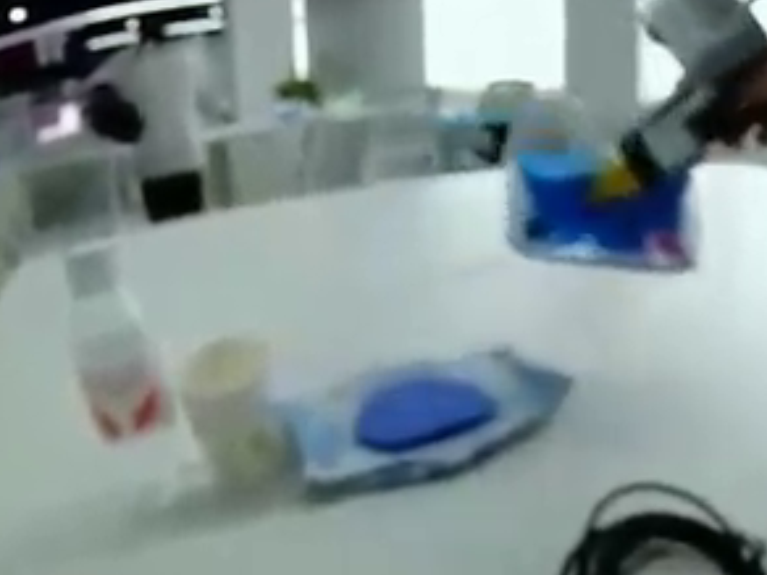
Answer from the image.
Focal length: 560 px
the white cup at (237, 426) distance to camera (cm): 33.5
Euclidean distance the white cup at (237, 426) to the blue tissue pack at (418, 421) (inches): 5.2
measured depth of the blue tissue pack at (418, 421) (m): 0.403
